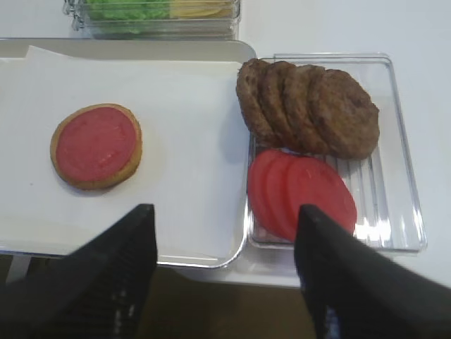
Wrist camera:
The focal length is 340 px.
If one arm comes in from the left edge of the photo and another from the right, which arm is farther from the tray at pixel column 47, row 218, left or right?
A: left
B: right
B

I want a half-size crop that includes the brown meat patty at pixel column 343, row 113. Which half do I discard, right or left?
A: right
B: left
B

